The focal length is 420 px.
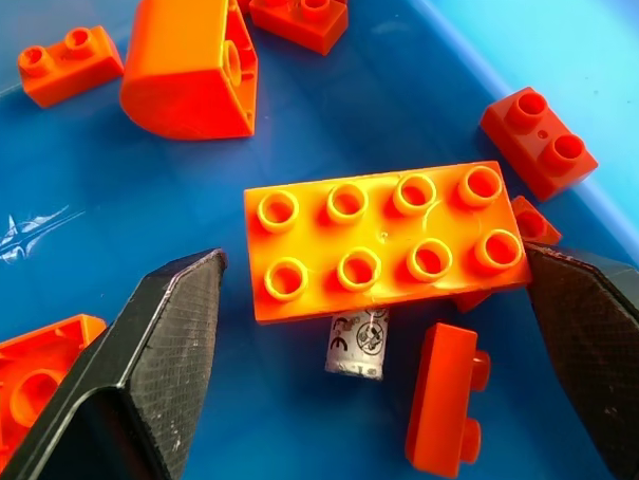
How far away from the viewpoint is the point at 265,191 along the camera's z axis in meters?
0.091

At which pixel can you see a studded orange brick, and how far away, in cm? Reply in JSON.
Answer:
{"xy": [382, 240], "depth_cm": 8.9}

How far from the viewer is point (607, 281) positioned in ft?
0.223

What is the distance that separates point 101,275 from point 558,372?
11.4 cm

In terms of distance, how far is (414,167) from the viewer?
0.123 meters

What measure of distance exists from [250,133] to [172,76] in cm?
3.0

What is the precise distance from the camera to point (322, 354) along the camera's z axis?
0.106 metres

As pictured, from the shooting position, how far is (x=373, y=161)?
0.125 metres

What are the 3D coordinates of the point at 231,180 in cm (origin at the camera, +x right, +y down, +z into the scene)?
(-2.6, -1.8, 12.5)

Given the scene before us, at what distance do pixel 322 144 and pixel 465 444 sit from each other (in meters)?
0.088

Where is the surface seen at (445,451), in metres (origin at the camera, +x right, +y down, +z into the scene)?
(0.026, 0.044, 0.087)

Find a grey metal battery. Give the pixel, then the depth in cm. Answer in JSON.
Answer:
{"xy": [355, 344], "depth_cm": 9.5}

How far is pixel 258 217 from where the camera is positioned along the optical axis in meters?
0.089

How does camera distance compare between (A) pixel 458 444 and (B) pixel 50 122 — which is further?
(B) pixel 50 122

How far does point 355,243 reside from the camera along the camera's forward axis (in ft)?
0.293

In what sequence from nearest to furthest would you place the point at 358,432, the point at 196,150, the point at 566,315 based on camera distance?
the point at 566,315
the point at 358,432
the point at 196,150

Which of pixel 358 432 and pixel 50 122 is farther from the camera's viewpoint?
pixel 50 122

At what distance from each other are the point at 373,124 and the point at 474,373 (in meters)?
0.076

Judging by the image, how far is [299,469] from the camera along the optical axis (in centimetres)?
9.6
